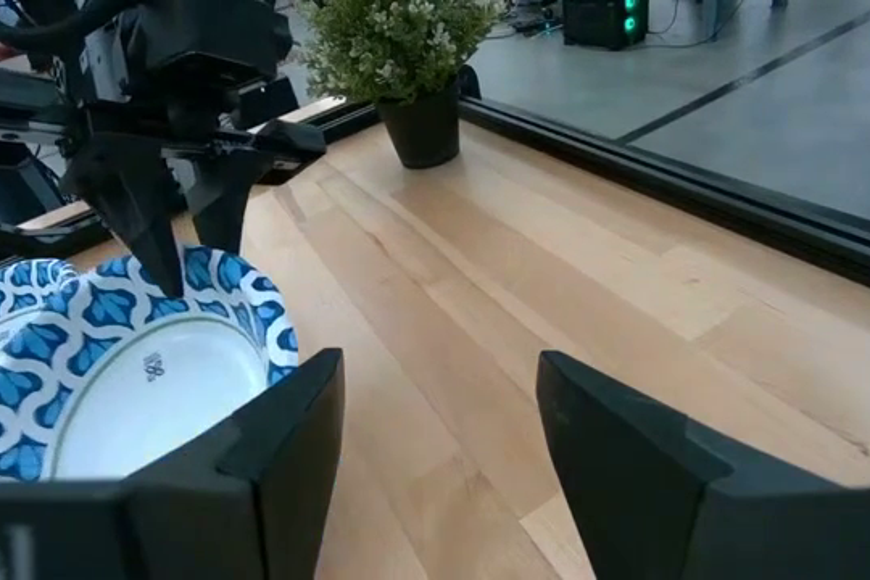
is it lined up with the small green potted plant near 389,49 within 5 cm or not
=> no
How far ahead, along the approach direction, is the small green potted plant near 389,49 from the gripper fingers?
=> Looks like 38.7 cm.
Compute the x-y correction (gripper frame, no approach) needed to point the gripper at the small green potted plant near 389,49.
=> Move the gripper 2.1 cm left and 9.3 cm up.
